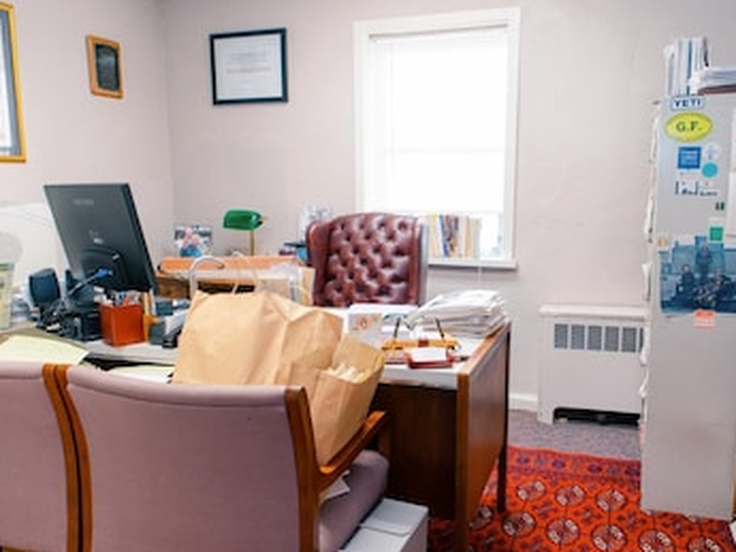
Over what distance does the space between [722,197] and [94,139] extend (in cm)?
335

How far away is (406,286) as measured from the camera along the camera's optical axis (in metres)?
3.15

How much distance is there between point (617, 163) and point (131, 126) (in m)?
2.97

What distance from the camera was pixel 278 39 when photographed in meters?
3.95

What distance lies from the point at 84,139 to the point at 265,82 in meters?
1.12

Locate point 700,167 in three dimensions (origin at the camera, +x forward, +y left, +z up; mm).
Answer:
(2097, -1182, 384)

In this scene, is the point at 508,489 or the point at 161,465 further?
the point at 508,489

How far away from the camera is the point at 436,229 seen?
3672 millimetres

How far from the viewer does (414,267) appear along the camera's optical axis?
314 cm

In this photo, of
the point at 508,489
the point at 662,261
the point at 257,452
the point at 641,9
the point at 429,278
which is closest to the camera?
the point at 257,452

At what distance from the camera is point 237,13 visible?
4052 mm

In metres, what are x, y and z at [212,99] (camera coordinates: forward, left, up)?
(4.21, 1.01, 1.17)

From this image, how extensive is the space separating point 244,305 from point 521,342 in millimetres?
2483

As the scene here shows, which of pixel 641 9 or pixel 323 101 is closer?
pixel 641 9

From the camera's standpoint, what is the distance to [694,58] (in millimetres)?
2380

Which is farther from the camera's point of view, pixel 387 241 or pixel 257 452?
pixel 387 241

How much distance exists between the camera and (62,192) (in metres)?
2.18

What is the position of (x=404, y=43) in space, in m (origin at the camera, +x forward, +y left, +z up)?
(3.73, -0.23, 1.39)

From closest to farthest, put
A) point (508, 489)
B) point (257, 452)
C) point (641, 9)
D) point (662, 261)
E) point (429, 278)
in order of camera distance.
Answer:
1. point (257, 452)
2. point (662, 261)
3. point (508, 489)
4. point (641, 9)
5. point (429, 278)

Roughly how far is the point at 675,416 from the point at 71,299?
2.27 metres

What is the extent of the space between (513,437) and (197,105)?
9.73 feet

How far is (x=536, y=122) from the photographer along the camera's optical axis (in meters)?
3.41

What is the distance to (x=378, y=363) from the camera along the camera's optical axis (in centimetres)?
151
